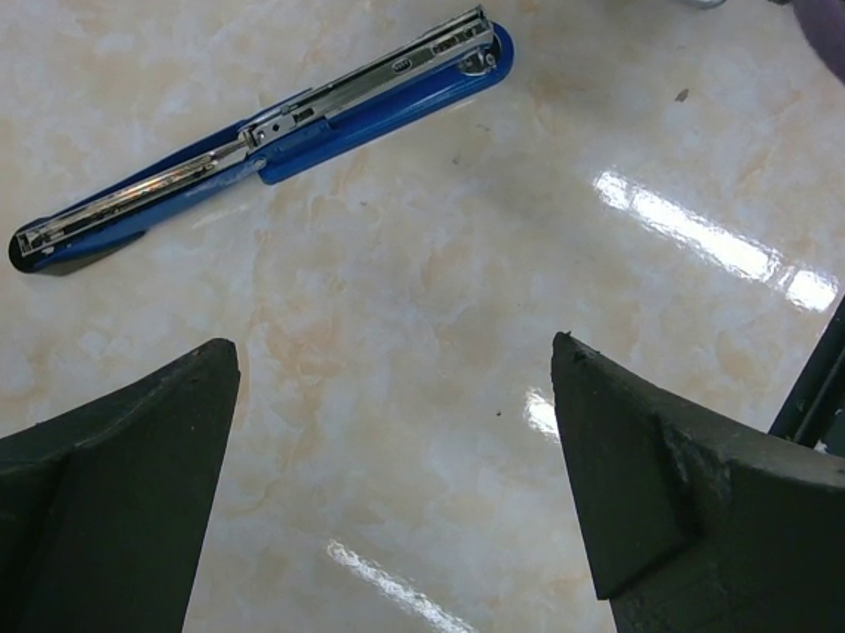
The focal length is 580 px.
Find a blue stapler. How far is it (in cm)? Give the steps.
Pixel: (463, 55)
Opposite edges: (19, 269), (507, 35)
Span in pixels = sqrt((507 - 19)^2 + (269 - 35)^2) = 541 px
Real span: about 28.8 cm
Distance from the camera = focal length * real span / span in pixels = 580 * 28.8 / 541 = 30.9 cm
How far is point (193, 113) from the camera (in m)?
0.332
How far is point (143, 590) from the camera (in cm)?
9.5
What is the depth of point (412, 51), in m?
0.291
